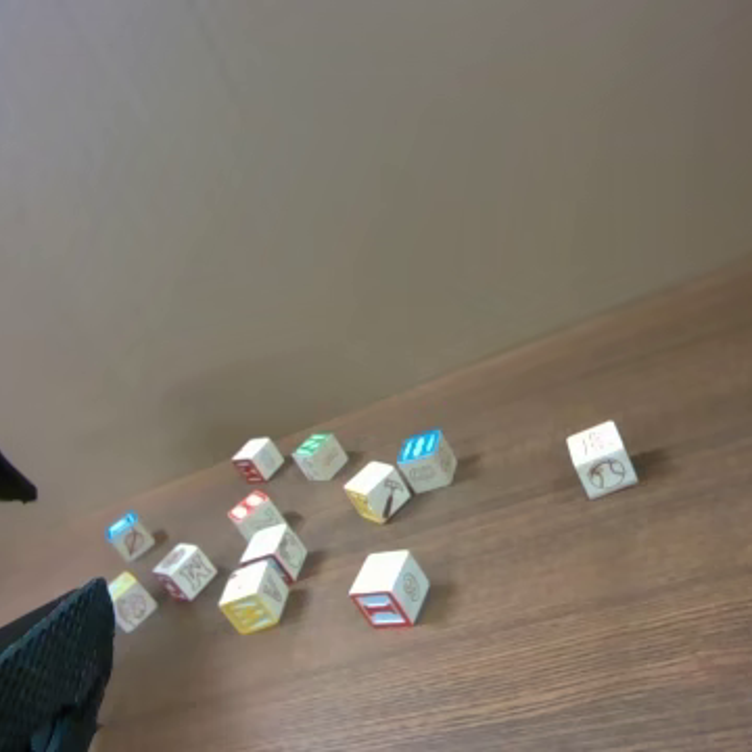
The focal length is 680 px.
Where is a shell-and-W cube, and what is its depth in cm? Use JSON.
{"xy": [318, 456], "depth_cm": 56.9}
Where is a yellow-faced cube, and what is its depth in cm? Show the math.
Position in the image: (253, 596)
Edge pixels: (224, 612), (284, 583)
Size in pixels = sqrt((284 - 224)**2 + (612 - 583)**2) = 67 px
Actual size ~ 4.1 cm
Depth = focal length * actual size / size in pixels = 680 * 4.1 / 67 = 41.6 cm
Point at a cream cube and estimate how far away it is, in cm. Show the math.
Position in the image: (389, 594)
Edge pixels: (372, 626), (409, 553)
Size in pixels = sqrt((409 - 372)**2 + (626 - 553)**2) = 82 px
Actual size ~ 4.7 cm
Depth = focal length * actual size / size in pixels = 680 * 4.7 / 82 = 39.0 cm
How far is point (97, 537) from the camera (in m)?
0.713
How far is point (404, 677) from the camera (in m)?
0.347
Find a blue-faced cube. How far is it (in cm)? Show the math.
Position in the image: (427, 460)
Edge pixels: (414, 437), (439, 488)
Size in pixels = sqrt((439 - 414)**2 + (488 - 437)**2) = 57 px
Actual size ~ 4.0 cm
Depth = focal length * actual size / size in pixels = 680 * 4.0 / 57 = 47.7 cm
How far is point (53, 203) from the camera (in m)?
0.622
